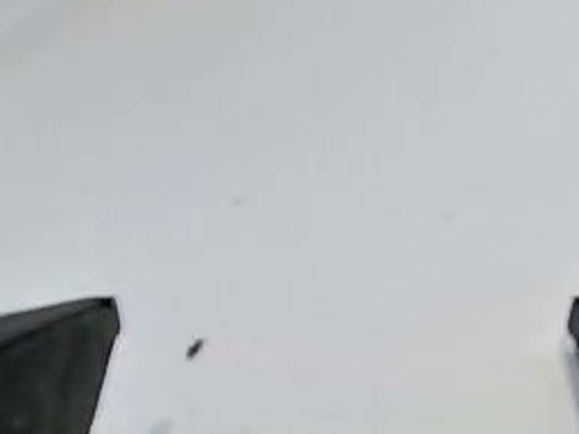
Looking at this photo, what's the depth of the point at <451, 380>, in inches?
I'd say 4.0 in.
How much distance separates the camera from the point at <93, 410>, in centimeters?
9.5 cm, roughly.
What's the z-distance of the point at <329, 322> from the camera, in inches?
It's about 4.6 in away.
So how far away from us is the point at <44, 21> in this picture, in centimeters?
Close to 23.4 cm.
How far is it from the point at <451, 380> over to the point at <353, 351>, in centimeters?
They're about 1.7 cm apart.
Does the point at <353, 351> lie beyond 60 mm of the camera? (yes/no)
Yes.
